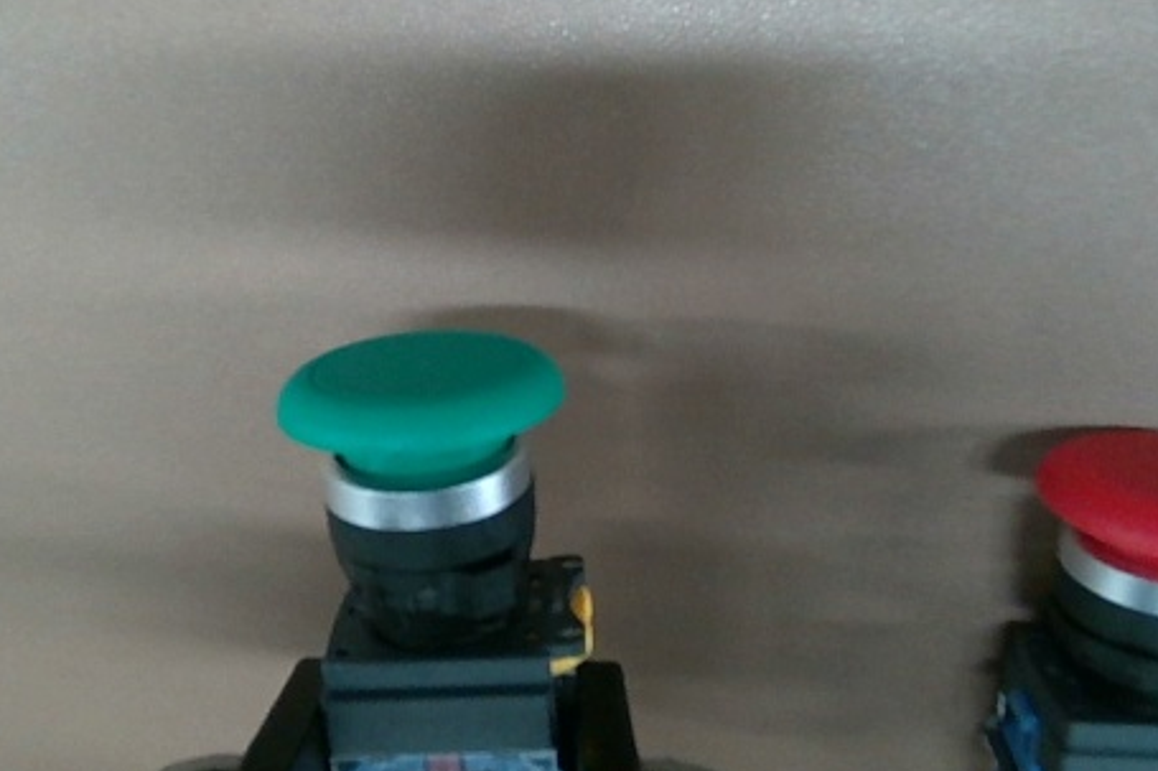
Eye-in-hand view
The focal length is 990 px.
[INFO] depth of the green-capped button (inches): 5
